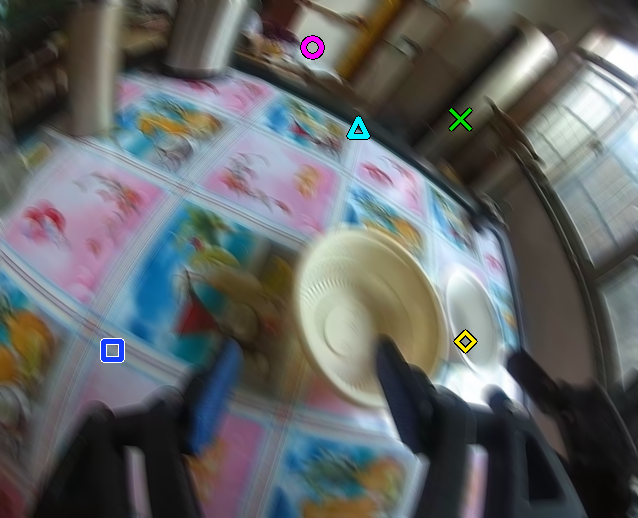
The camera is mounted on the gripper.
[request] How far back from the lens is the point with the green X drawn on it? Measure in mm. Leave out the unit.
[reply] 1472
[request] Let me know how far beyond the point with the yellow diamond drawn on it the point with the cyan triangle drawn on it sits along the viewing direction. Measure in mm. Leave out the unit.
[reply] 155
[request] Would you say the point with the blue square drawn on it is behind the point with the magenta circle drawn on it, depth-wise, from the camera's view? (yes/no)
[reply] No
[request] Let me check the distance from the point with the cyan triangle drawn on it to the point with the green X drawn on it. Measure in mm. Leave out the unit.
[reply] 1525
